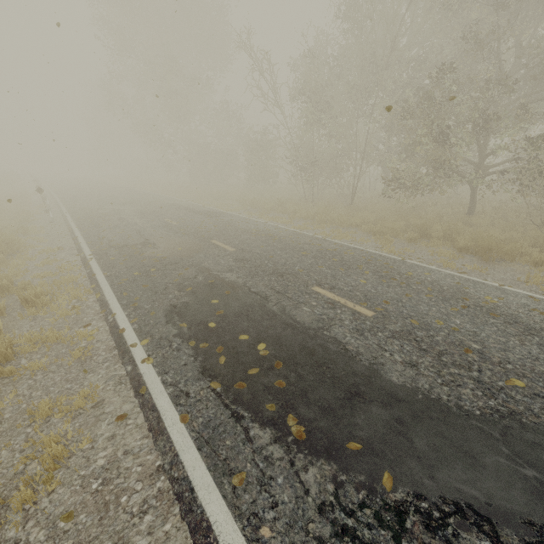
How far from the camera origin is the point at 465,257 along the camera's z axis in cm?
857

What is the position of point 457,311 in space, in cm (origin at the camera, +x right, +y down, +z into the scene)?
(349, 74, 511)

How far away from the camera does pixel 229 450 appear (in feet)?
9.28

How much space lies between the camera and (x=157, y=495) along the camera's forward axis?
2.57 metres

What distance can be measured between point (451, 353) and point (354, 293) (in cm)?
214

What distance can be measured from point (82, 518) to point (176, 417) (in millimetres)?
1075

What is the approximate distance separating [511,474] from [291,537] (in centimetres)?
207

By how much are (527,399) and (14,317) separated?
8.73m

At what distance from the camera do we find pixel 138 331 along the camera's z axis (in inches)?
190

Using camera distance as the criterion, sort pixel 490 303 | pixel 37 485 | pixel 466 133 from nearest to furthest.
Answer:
pixel 37 485 < pixel 490 303 < pixel 466 133

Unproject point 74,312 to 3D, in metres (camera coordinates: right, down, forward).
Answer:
(-4.19, 0.86, 5.77)

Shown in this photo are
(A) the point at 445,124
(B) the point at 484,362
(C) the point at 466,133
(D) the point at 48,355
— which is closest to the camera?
(B) the point at 484,362

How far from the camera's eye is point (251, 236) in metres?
10.2

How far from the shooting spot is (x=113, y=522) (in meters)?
2.41

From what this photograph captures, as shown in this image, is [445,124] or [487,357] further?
[445,124]

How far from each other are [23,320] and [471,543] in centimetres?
749

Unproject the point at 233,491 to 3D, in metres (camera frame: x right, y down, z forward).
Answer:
(-0.35, 2.01, 2.48)

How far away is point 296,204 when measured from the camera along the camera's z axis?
17.0 meters

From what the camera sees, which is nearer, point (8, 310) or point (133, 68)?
point (8, 310)

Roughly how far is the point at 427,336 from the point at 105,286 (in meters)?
6.97

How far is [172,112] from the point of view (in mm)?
24656

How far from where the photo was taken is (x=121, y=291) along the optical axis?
20.7ft

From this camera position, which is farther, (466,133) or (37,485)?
(466,133)
